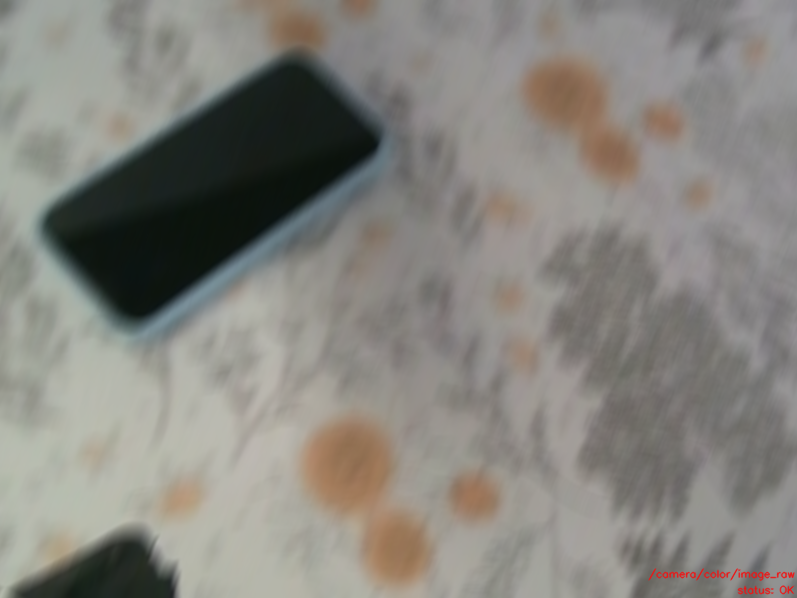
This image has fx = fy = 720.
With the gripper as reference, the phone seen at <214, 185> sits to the left.
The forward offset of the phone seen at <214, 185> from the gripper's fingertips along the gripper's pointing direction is 238 millimeters.
